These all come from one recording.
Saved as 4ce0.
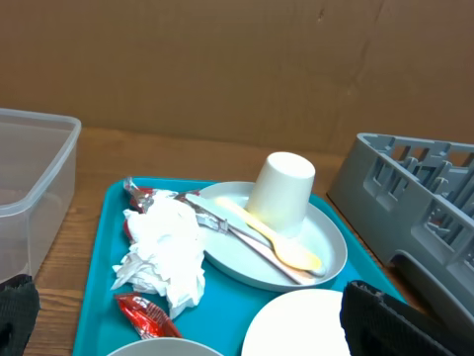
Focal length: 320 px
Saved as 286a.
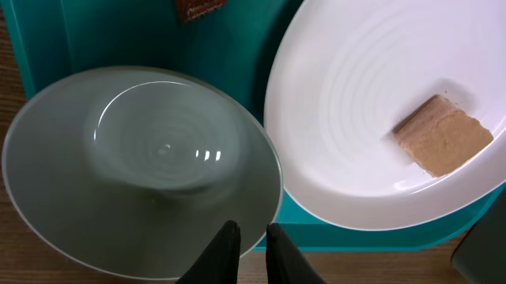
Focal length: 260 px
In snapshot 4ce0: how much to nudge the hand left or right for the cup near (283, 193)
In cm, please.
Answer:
right: 10.6 cm
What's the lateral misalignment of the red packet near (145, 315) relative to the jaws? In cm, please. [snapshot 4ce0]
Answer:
left: 3.5 cm
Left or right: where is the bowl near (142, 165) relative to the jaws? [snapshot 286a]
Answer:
left
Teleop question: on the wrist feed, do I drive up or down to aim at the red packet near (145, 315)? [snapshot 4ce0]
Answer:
down
